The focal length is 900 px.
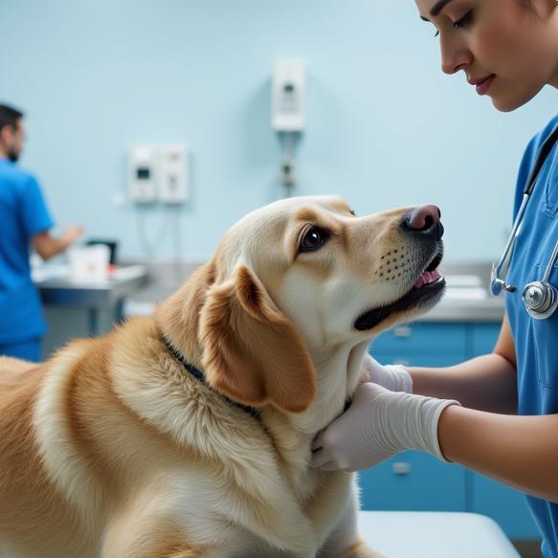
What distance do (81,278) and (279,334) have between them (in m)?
3.02

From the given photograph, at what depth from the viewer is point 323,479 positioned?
119 cm

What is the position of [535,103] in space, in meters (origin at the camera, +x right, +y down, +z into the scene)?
(1.28, -0.87, 4.36)

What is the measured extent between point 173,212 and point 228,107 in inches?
23.1

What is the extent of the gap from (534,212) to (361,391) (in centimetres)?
35

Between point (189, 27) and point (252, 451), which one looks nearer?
point (252, 451)

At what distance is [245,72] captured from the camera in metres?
4.44

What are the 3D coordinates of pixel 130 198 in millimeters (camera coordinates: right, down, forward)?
(-731, -400, 4504)

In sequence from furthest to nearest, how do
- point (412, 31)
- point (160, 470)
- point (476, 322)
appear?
1. point (412, 31)
2. point (476, 322)
3. point (160, 470)

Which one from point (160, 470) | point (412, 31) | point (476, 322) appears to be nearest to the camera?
point (160, 470)

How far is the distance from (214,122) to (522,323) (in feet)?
11.3

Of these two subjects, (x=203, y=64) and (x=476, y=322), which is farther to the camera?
(x=203, y=64)

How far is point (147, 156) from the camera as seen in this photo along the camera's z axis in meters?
4.46

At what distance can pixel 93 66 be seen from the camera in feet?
14.8

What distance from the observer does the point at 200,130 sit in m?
4.47

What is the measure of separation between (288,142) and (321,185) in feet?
0.87

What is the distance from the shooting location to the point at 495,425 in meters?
0.99

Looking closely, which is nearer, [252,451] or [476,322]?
[252,451]

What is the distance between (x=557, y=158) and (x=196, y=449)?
0.63 m

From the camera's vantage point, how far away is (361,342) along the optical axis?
1.22 metres

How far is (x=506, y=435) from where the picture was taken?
0.97 meters

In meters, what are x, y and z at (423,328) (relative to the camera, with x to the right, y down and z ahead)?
(0.57, 0.20, 3.49)

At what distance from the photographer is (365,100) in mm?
4403
